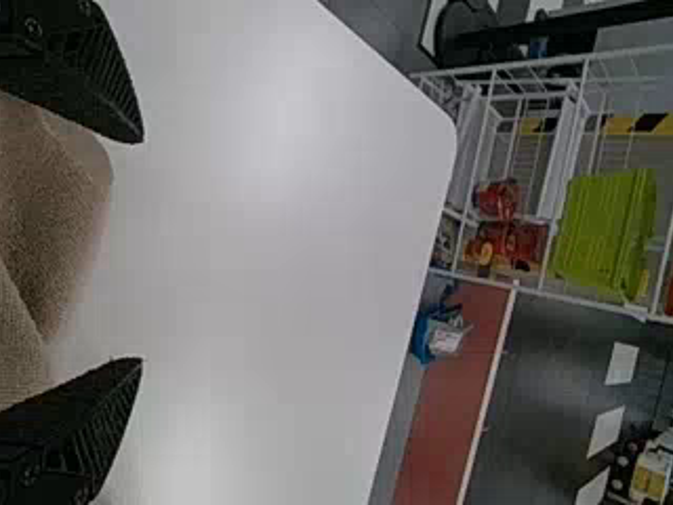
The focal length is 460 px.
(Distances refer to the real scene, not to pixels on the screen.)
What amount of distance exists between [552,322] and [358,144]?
3754 mm

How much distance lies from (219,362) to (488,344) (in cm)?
278.5

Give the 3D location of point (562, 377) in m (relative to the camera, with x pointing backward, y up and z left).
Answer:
(-4.196, -1.139, -2.054)

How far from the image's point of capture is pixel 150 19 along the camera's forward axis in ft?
0.881

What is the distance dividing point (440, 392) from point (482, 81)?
162.3 cm

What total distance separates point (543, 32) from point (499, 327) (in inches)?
71.68

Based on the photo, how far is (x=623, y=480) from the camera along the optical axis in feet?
23.501

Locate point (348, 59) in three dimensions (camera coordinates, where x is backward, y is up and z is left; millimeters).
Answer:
(-394, 167, -10)

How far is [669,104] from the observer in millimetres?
1640

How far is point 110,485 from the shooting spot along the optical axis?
30.3 cm

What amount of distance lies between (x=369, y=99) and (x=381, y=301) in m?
0.206

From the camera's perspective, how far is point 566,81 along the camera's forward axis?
1.704m

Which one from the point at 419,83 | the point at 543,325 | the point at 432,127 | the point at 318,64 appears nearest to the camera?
the point at 318,64

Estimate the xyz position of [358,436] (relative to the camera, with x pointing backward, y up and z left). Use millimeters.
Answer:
(-503, -203, -24)

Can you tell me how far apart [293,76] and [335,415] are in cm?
32.6

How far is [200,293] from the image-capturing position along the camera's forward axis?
32.8 cm

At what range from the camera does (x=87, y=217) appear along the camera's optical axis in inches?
9.11

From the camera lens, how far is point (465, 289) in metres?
2.553

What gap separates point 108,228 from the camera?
273mm

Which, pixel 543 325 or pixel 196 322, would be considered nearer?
pixel 196 322

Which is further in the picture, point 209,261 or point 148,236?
point 209,261

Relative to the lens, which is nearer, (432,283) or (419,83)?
(419,83)

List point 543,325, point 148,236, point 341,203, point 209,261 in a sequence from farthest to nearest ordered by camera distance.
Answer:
point 543,325, point 341,203, point 209,261, point 148,236
